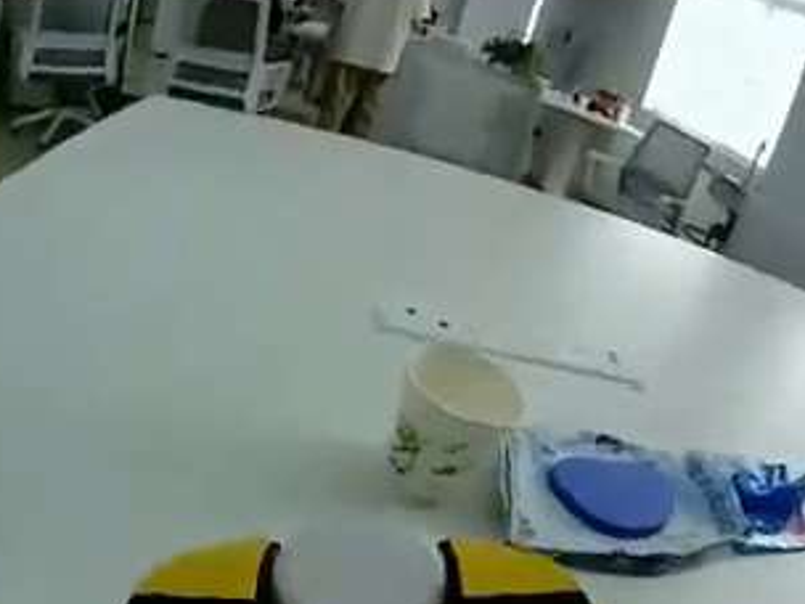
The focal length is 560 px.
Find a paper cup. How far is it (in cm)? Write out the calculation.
Pixel: (462, 393)
Opposite edges: (415, 498), (483, 357)
Span in the image = sqrt((483 - 415)^2 + (498 - 357)^2) = 157 px
Actual span: about 9.6 cm
Depth = focal length * actual span / span in the image = 560 * 9.6 / 157 = 34.2 cm
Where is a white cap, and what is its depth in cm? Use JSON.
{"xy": [356, 592], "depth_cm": 9.0}
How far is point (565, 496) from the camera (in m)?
0.350
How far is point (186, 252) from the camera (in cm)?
51.9
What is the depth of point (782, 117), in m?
2.439
